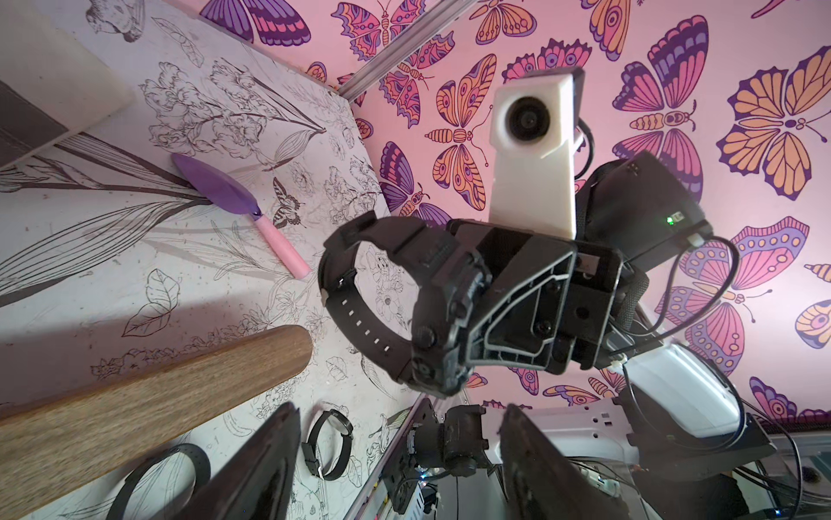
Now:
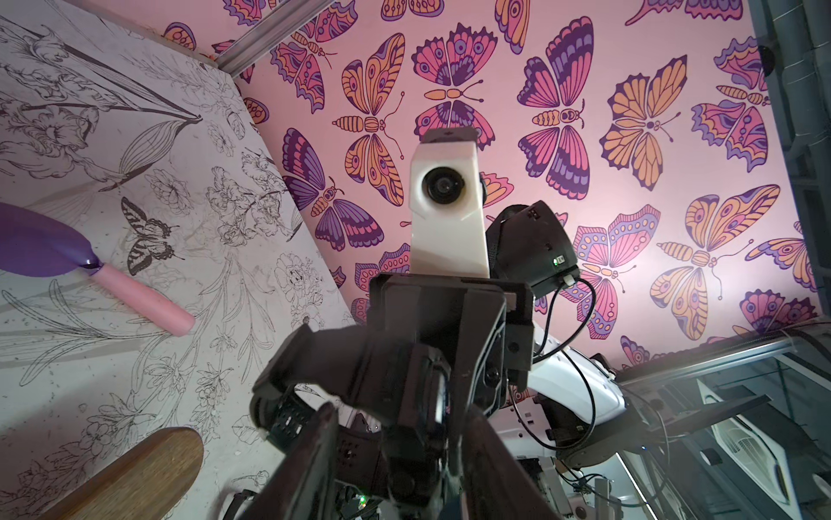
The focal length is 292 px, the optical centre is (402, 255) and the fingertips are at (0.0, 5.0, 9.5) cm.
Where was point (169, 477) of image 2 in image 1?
[291, 355]
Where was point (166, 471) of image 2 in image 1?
[290, 349]
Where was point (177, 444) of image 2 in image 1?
[298, 335]
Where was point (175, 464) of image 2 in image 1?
[296, 348]
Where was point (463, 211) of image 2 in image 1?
[546, 146]
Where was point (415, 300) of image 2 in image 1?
[482, 235]
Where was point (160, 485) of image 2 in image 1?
[286, 356]
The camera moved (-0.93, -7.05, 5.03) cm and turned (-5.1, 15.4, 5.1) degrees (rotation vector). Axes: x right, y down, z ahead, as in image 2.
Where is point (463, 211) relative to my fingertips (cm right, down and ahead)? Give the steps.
In image 1: (546, 146)
Lens distortion: small
Without the rotation = (546, 146) rotated by (5.1, -15.4, -5.1) degrees = (451, 117)
Shift in y = 117 - 211 = -94 px
Pixels from centre = 117 - 255 = -138 px
Depth = (focal length * move down - pixels from centre * move ahead) / shift = (292 * (-7.05) - (-138) * 5.03) / (-94) = (-2058.6 - (-694.14)) / (-94) = -1364.46 / (-94) = 14.5 cm
Right of the camera ~ 3.1 cm
Down from the camera ~ -2.0 cm
From the fingertips = (right, down, depth) - fingertips = (3.1, -2.0, 14.5) - (0.0, 5.0, 9.5) = (3.1, -7.0, 5.0) cm
Between the fingers? no
